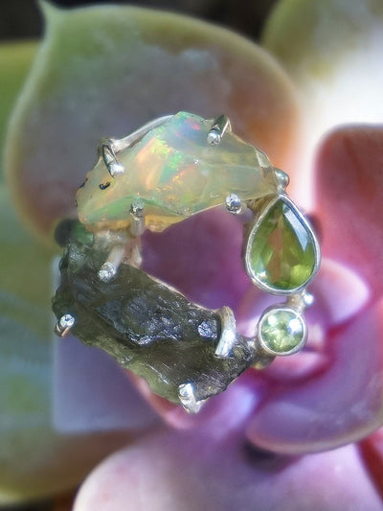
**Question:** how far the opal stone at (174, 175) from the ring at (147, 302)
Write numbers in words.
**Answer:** One centimetre

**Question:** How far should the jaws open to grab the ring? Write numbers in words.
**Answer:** Two centimetres

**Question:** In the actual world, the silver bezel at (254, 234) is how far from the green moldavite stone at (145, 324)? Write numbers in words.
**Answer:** One centimetre

